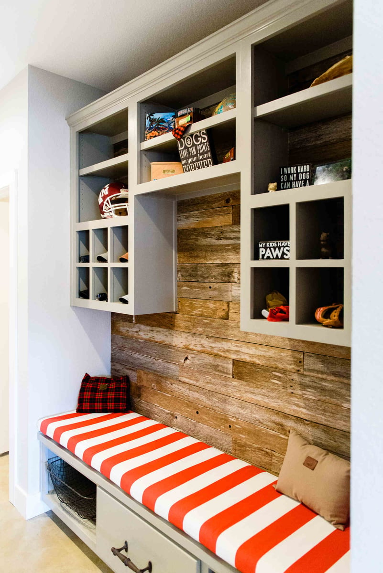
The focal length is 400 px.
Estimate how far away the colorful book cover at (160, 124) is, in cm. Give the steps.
Endpoints: (145, 126), (174, 126)
True span ≈ 14.9 cm
Apparent span = 174 - 145 = 29 px
Distance from the camera = focal length * true span / apparent span = 400 * 14.9 / 29 = 205.5 cm
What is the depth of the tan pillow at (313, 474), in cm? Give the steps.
Endpoints: (291, 432), (343, 529)
True span ≈ 40.6 cm
Apparent span = sqrt((343 - 291)^2 + (529 - 432)^2) = 110 px
Distance from the camera = focal length * true span / apparent span = 400 * 40.6 / 110 = 147.6 cm
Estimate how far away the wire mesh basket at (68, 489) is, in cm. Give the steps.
Endpoints: (48, 459), (95, 521)
True span ≈ 46.5 cm
Apparent span = sqrt((95 - 48)^2 + (521 - 459)^2) = 78 px
Distance from the camera = focal length * true span / apparent span = 400 * 46.5 / 78 = 238.5 cm
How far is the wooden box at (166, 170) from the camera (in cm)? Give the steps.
Endpoints: (150, 171), (183, 170)
True span ≈ 16.0 cm
Apparent span = sqrt((183 - 150)^2 + (171 - 170)^2) = 33 px
Distance from the camera = focal length * true span / apparent span = 400 * 16.0 / 33 = 193.9 cm
